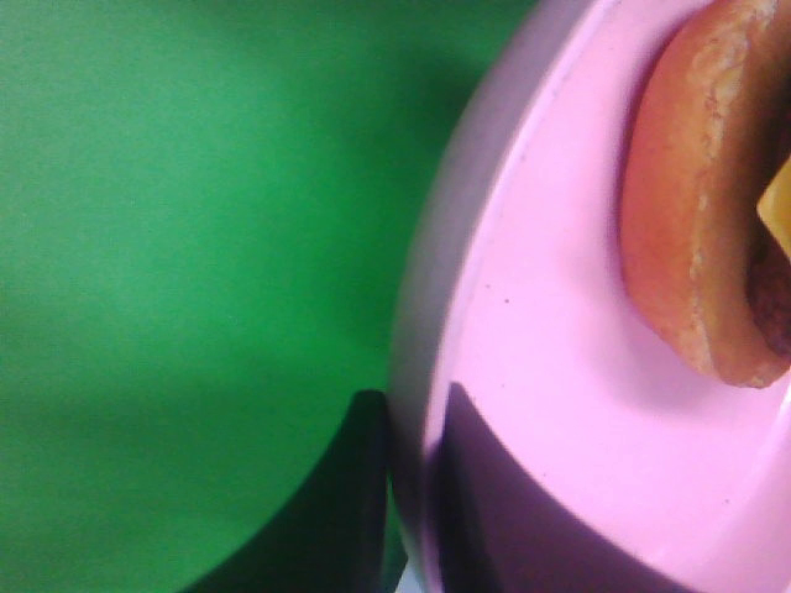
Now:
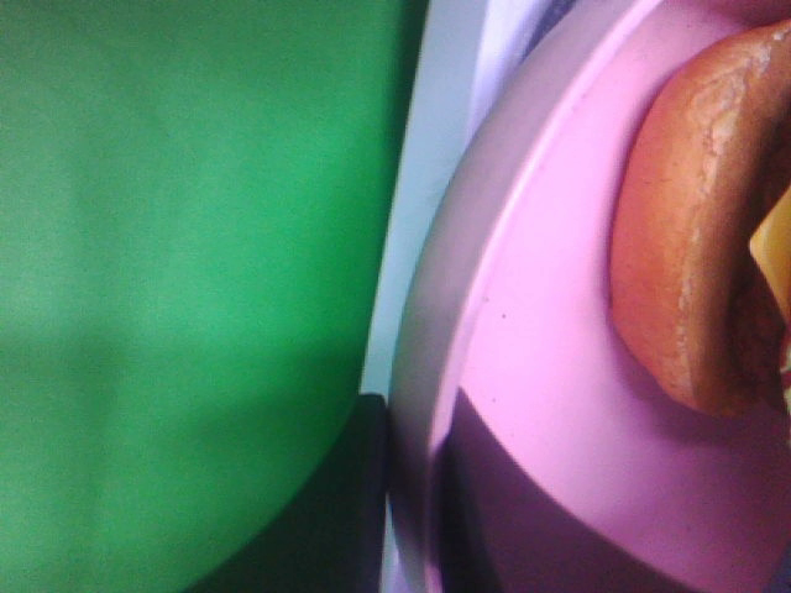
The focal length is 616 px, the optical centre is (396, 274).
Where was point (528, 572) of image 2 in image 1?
on the gripper
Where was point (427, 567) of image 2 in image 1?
on the gripper
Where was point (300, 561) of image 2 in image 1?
on the gripper
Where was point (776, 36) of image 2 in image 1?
out of view
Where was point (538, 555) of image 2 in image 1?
on the gripper
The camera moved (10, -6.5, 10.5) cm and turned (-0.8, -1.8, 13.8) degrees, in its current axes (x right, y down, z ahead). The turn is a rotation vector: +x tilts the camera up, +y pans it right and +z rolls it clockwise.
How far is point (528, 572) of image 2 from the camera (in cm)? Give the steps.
In image 1: it moves with the camera, so can't triangulate
Depth by eye ≈ 6.4 cm
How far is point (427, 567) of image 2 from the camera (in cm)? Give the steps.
In image 1: it moves with the camera, so can't triangulate
Depth by eye ≈ 9.9 cm
